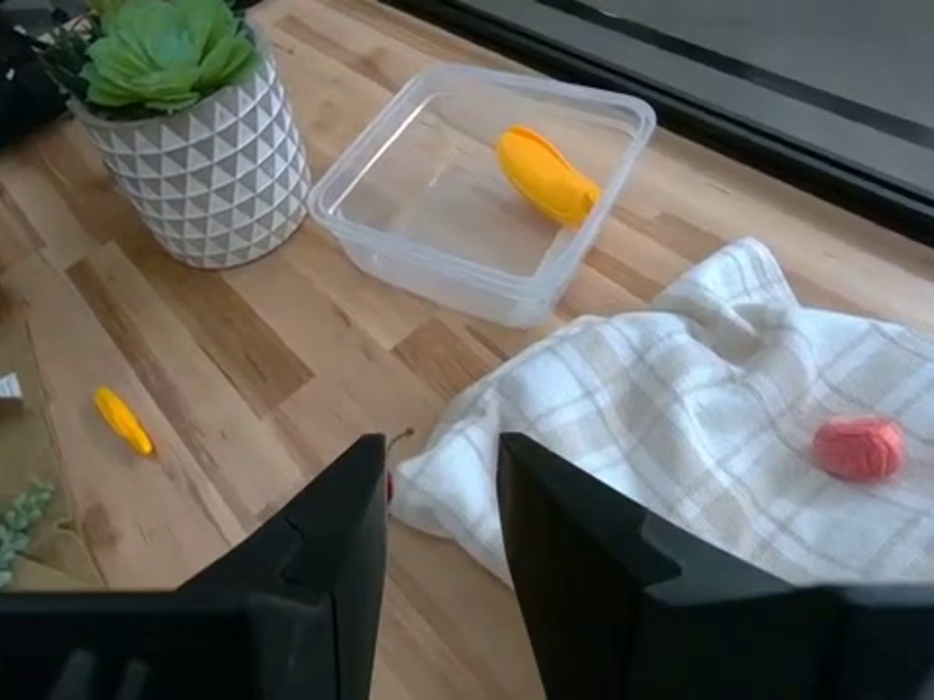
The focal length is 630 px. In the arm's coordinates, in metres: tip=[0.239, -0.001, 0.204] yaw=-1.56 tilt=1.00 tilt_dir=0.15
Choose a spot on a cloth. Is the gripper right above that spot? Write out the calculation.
Cloth: at (728, 420)
Going straight down, the gripper lands at: (513, 672)
Error right in the picture ~ 0.114 m
Error up in the picture ~ 0.102 m
Picture right, in the arm's axes = (cos(yaw), sin(yaw)) = (cos(-1.56), sin(-1.56)) = (0.011, -1.000)
Picture up, in the arm's axes = (-sin(yaw), cos(yaw)) = (1.000, 0.011)
Move = error right * picture right + error up * picture up = 0.114 * (0.011, -1.000) + 0.102 * (1.000, 0.011) = (0.103, -0.113) m
New position = tip + move = (0.239, -0.001) + (0.103, -0.113) = (0.342, -0.114) m
Length of the move = sqrt(0.103**2 + (-0.113)**2) = 0.153 m
Lined up (within 0.02 m)? 0.153 >= 0.02, so no
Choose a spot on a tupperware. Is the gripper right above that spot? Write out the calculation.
Tupperware: at (479, 185)
Going straight down, the gripper lands at: (513, 672)
Error right in the picture ~ 0.009 m (measured in the arm's xy plane; from this camera angle, the point appears left of the landing spot)
Error up in the picture ~ 0.321 m
Picture right, in the arm's axes = (cos(yaw), sin(yaw)) = (cos(-1.56), sin(-1.56)) = (0.011, -1.000)
Picture up, in the arm's axes = (-sin(yaw), cos(yaw)) = (1.000, 0.011)
Move = error right * picture right + error up * picture up = 0.009 * (0.011, -1.000) + 0.321 * (1.000, 0.011) = (0.321, -0.005) m
New position = tip + move = (0.239, -0.001) + (0.321, -0.005) = (0.560, -0.006) m
Length of the move = sqrt(0.321**2 + (-0.005)**2) = 0.321 m
Lined up (within 0.02 m)? 0.321 >= 0.02, so no
